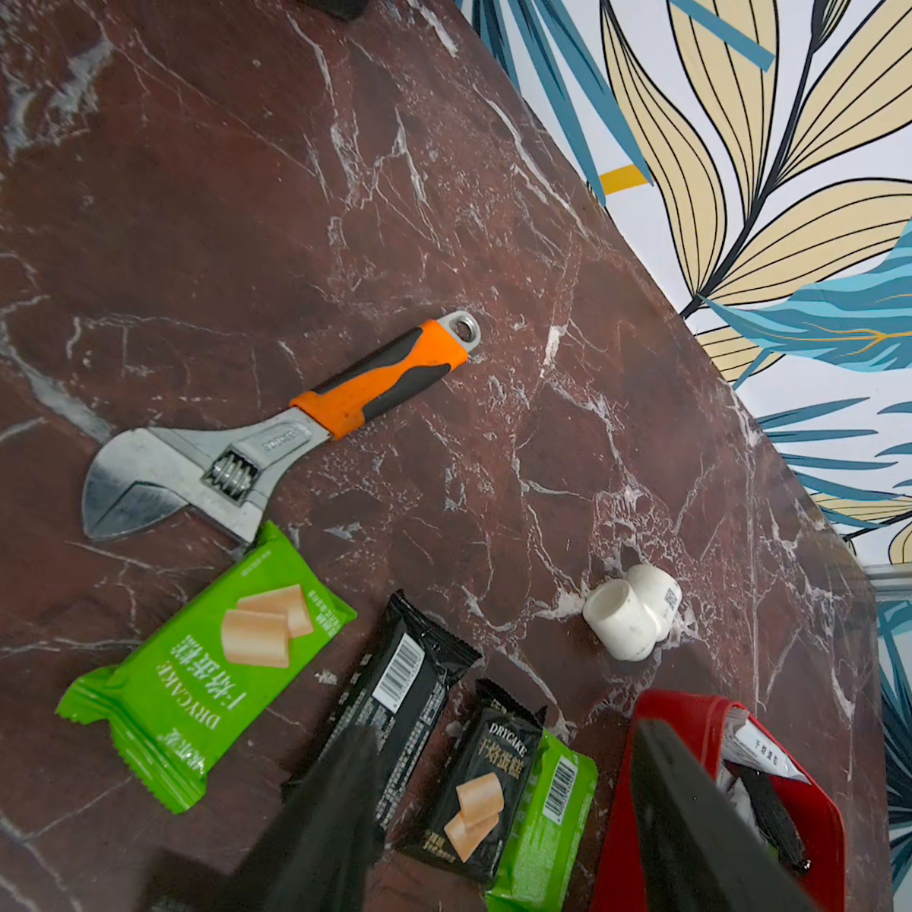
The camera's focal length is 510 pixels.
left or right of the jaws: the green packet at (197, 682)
Left.
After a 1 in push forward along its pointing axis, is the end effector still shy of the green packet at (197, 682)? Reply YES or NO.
YES.
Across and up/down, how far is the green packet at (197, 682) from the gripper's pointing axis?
4.1 in to the left and 2.2 in down.
